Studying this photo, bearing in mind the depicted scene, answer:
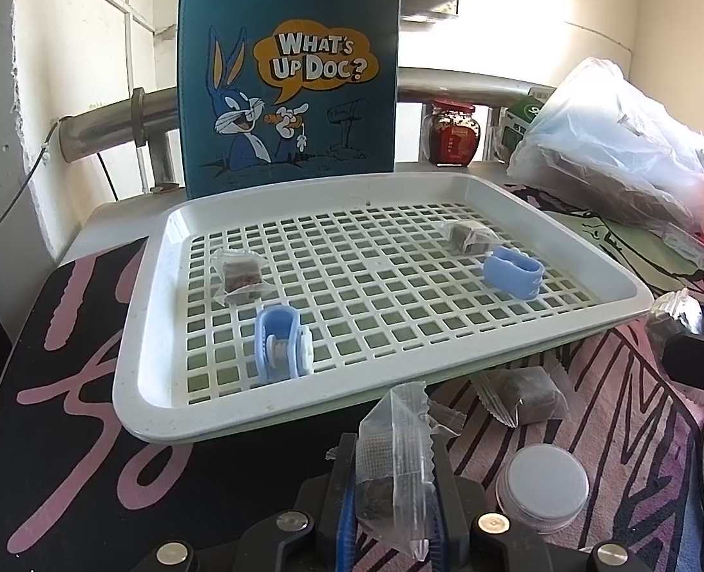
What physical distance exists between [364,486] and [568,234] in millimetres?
271

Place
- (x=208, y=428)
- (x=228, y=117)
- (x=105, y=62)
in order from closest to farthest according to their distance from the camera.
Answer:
1. (x=208, y=428)
2. (x=228, y=117)
3. (x=105, y=62)

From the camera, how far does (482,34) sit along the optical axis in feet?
4.944

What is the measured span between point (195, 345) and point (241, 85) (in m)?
0.324

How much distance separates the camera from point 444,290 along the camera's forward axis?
0.817ft

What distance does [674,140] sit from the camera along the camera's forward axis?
1.198 feet

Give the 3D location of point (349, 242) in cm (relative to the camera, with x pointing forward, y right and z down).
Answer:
(30.6, -0.2, -3.4)

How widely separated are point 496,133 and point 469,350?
1.853ft

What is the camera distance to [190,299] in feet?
0.793

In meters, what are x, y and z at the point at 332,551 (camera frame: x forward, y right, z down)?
(0.066, -0.005, 0.052)

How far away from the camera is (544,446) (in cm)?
14.6

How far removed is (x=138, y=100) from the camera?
1.347ft

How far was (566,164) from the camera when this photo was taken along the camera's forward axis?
43.1 cm

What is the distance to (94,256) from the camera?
0.315 meters

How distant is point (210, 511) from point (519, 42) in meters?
2.132

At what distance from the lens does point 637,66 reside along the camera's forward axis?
1.748 meters

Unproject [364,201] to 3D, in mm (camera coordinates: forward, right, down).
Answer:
(371, 11, -80)

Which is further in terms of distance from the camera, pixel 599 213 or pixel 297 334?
pixel 599 213

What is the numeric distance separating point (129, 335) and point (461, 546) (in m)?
0.174

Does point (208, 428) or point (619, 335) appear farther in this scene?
point (619, 335)

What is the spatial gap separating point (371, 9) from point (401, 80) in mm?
169

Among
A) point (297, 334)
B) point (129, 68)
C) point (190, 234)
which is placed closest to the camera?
point (297, 334)

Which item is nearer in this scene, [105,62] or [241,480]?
[241,480]
